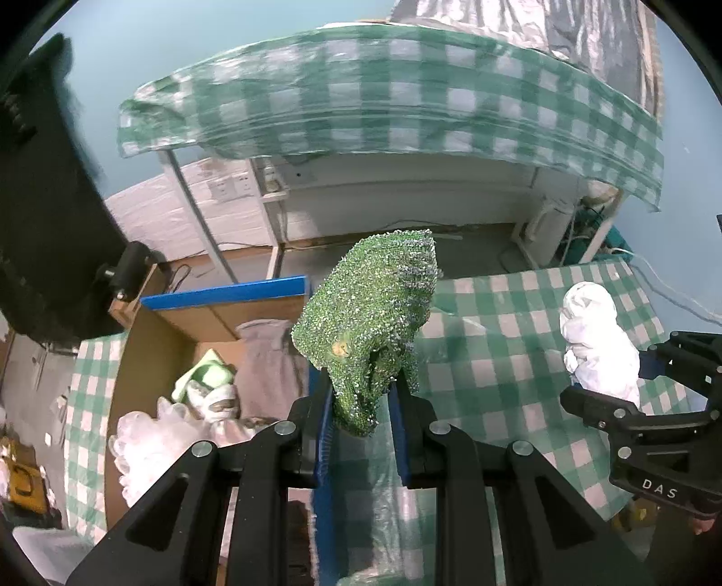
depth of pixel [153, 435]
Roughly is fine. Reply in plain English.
Around 17 cm.
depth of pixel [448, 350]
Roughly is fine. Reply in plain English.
Around 32 cm.
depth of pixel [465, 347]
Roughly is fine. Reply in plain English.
Around 33 cm.
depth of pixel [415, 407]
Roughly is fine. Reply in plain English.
Around 9 cm.
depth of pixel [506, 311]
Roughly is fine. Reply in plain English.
Around 35 cm.
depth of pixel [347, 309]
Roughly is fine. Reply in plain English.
Around 11 cm.
